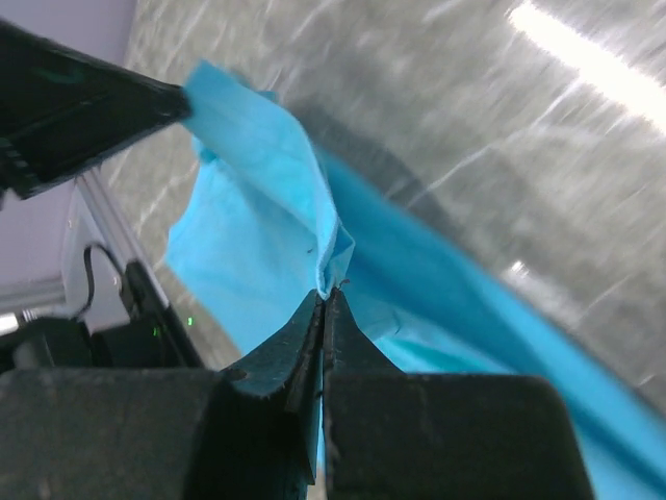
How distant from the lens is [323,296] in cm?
13.6

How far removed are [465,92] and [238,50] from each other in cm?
19.4

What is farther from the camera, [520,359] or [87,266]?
[87,266]

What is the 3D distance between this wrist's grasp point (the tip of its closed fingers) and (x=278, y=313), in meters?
0.185

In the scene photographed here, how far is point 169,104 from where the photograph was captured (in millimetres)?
201

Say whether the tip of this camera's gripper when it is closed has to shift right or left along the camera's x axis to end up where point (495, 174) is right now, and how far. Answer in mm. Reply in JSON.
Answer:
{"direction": "right", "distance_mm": 81}

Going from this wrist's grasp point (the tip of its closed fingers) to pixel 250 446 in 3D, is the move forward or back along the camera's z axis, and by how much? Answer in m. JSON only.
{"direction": "back", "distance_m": 0.103}

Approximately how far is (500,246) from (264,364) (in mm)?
156

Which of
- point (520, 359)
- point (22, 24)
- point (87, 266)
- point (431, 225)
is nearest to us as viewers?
point (520, 359)

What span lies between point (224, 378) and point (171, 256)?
1.353 ft

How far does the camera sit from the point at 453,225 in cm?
21.8

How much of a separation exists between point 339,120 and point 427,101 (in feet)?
0.203

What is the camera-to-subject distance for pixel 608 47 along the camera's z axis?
0.164m

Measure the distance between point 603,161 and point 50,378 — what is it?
197mm

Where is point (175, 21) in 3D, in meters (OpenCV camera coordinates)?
(-0.150, -0.205, 0.367)

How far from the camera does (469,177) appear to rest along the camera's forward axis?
0.209 metres

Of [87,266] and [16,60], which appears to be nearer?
[16,60]

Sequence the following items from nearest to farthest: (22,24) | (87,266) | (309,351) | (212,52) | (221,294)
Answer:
(309,351), (212,52), (221,294), (22,24), (87,266)

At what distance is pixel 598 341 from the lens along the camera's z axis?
0.591ft

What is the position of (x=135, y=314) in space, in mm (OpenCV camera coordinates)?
(-241, 78, 478)

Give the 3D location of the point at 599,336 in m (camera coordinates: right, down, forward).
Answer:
(0.115, 0.040, 0.180)

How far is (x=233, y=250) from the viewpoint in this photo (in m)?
0.352

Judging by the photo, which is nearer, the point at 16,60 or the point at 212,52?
the point at 16,60

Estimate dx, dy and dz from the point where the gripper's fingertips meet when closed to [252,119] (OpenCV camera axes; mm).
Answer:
(-38, -80, 48)

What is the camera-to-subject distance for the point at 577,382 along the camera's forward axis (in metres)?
0.183

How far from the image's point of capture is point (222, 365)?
1.289ft

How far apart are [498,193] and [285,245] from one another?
16.2 cm
